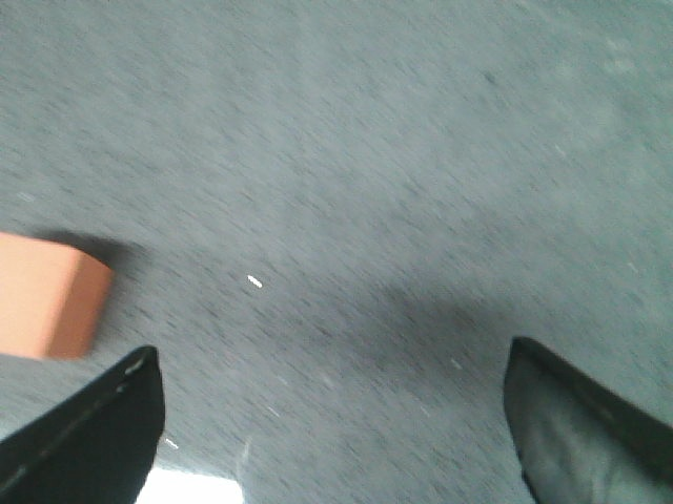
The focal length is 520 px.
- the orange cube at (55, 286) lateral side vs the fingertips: Left.
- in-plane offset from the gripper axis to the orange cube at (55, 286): 6 in left; 2 in down.
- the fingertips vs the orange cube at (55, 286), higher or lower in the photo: Lower.
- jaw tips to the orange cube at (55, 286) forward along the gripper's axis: 6 in.
